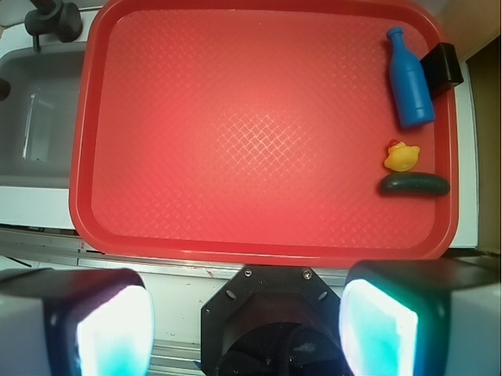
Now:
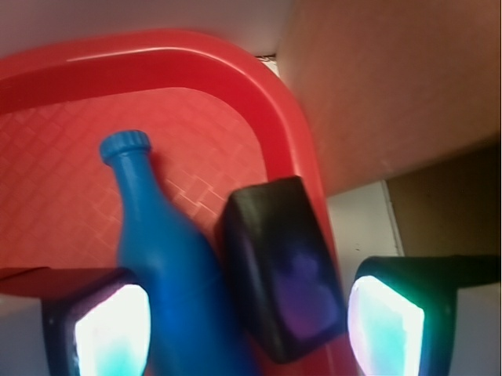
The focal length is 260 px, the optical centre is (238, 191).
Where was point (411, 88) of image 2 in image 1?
[480, 27]
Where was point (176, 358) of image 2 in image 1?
[413, 83]
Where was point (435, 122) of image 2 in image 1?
[484, 33]
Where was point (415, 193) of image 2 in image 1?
[482, 77]
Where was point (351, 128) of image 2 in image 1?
[466, 39]
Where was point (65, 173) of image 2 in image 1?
[364, 39]
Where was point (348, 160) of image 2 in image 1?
[464, 48]
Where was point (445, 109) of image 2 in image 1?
[485, 30]
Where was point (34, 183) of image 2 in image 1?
[353, 39]
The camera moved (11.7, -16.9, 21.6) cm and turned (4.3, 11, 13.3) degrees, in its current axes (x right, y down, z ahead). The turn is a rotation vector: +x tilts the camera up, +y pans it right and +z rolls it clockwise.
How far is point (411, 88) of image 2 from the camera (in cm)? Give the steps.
Same point in image 1: (480, 27)
Lens distortion: too large to triangulate
Depth by eye ≈ 5.1 cm
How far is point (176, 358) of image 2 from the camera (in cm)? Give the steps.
Same point in image 1: (413, 83)
Lens distortion: too large to triangulate
Depth by eye ≈ 7.0 cm
